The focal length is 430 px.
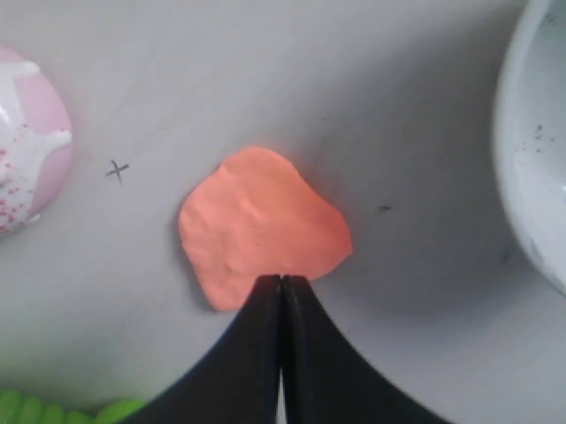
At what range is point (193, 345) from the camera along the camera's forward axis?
0.651 ft

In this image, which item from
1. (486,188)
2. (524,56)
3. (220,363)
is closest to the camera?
(220,363)

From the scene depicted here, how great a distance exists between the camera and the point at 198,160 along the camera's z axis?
171 millimetres

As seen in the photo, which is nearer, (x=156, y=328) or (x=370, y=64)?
(x=370, y=64)

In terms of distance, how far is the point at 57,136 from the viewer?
0.152m

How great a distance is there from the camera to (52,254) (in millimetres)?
186

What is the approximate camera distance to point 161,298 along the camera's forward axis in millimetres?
191

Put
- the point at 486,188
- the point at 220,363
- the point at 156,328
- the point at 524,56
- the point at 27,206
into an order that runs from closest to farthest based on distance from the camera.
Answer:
the point at 220,363
the point at 524,56
the point at 27,206
the point at 486,188
the point at 156,328

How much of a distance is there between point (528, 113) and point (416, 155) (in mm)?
39

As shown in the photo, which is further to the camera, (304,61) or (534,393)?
(534,393)

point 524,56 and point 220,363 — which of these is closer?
point 220,363

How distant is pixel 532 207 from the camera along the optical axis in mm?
148

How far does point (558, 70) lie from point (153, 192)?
0.152 m

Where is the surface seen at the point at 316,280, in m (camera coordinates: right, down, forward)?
(0.015, 0.038, 0.185)

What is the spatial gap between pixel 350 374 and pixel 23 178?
0.119 meters

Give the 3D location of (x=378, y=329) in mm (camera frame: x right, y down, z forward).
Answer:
(43, 60, 191)

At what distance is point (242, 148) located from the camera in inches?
6.63

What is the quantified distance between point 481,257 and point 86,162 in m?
0.163

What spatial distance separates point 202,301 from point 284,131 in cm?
8.4

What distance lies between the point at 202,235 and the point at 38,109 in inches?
2.82

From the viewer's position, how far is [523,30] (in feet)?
0.325

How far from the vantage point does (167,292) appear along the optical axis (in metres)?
0.190

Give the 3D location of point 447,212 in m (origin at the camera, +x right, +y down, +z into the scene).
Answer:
(0.066, 0.008, 0.173)
